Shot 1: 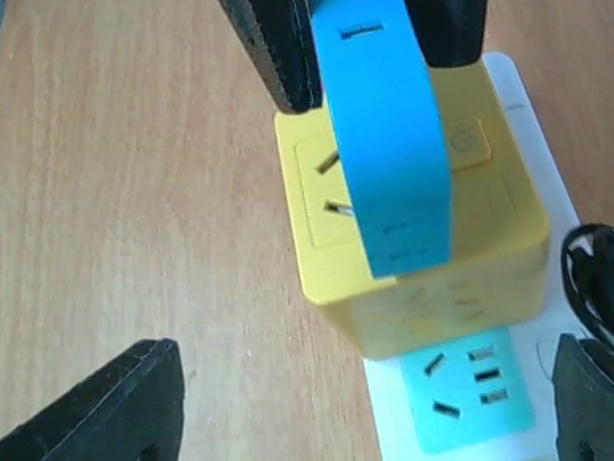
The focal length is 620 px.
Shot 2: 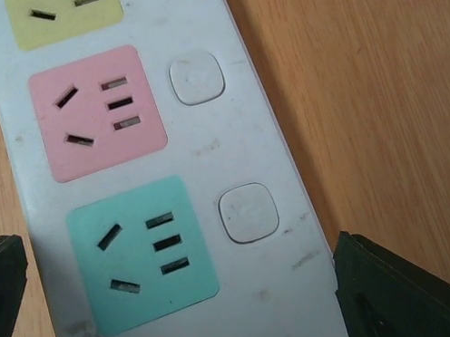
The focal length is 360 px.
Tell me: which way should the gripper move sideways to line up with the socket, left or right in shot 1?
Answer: right
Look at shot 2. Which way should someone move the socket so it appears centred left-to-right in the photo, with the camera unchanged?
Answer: right
